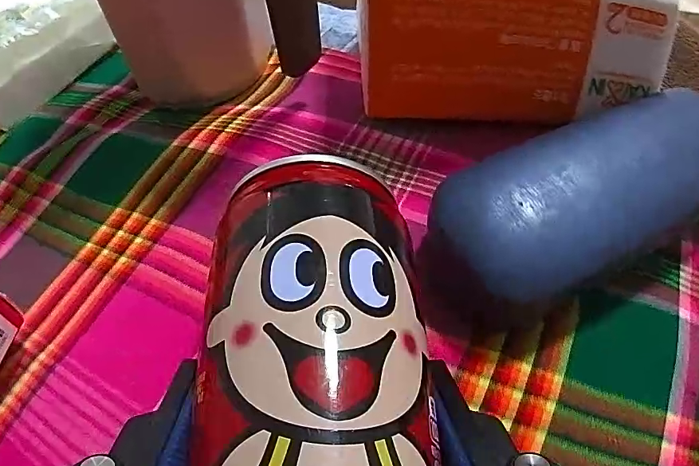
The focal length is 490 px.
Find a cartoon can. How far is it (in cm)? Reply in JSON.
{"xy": [316, 433], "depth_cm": 8.0}
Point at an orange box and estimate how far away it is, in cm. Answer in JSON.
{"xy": [476, 23], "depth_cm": 15.3}
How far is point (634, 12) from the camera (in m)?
0.139
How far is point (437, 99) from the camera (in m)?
0.177
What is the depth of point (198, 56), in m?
0.203
